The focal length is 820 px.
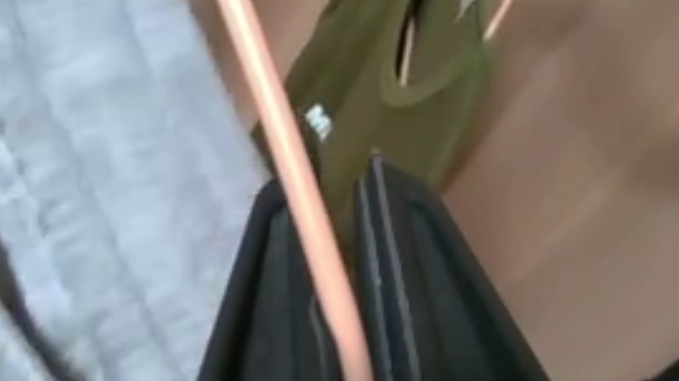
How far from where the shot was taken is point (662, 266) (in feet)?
2.522

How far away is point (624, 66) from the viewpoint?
2.335 feet

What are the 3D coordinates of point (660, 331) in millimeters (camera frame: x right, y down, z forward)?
(304, 136, 800)

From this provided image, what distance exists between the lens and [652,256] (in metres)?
0.768

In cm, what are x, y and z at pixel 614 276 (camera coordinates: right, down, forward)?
(25.9, 8.2, 79.4)

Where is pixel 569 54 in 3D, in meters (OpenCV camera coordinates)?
(0.197, -0.117, 0.730)

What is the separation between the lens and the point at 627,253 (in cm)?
77.8

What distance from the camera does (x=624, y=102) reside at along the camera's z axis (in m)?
0.723

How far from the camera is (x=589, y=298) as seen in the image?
2.685ft

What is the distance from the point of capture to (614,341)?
2.709 ft

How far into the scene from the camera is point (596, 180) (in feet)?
2.496

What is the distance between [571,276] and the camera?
816 millimetres
